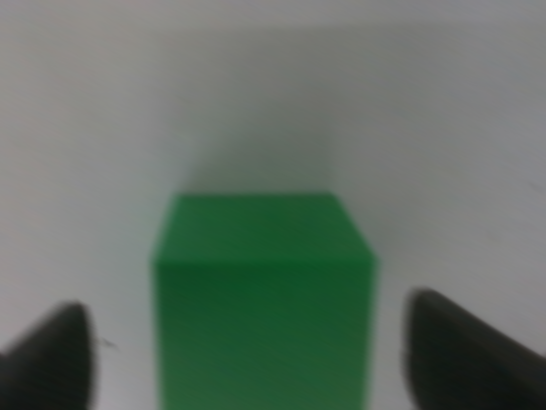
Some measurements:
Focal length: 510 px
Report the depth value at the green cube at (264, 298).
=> 11.6 centimeters
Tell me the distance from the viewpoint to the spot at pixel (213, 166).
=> 16.0 centimeters
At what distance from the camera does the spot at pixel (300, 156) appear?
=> 16.1 centimeters
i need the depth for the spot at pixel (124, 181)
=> 15.9 centimeters
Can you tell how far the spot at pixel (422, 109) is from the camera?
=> 16.1 centimeters
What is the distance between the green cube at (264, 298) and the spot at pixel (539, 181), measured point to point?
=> 10.5 centimeters
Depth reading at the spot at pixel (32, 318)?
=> 16.7 centimeters
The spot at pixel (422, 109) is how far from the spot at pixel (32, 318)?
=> 14.2 centimeters
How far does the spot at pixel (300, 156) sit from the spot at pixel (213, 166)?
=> 2.8 centimeters
